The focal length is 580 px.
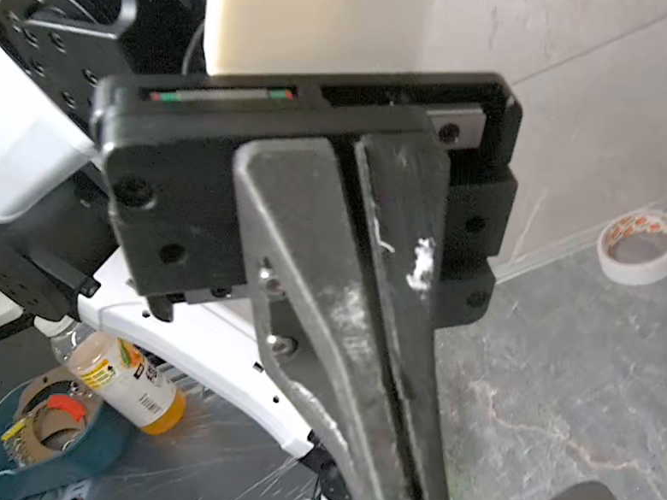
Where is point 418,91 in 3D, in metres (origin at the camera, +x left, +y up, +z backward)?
(-0.022, 0.036, -0.148)

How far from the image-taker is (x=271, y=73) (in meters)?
0.14

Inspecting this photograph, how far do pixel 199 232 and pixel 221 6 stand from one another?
47 mm

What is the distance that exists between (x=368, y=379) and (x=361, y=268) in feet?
0.07

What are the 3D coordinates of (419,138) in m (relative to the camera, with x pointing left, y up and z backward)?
(-0.020, 0.022, -0.128)

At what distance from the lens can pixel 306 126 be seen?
12.8 cm

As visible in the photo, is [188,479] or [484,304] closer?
[484,304]

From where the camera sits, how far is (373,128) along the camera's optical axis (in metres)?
0.13

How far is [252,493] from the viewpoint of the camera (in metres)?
0.64

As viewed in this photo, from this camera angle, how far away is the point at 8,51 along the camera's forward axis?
267mm

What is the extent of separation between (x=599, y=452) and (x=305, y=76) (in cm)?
45.7

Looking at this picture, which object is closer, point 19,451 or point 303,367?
point 303,367

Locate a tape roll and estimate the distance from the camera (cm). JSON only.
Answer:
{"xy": [640, 246], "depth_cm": 60.7}

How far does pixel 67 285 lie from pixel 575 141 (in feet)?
1.81

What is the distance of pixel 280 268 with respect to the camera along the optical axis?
0.12 m

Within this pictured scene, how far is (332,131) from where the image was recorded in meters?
0.13

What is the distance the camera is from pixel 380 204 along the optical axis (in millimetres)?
119

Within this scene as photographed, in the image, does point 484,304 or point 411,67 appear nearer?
point 411,67
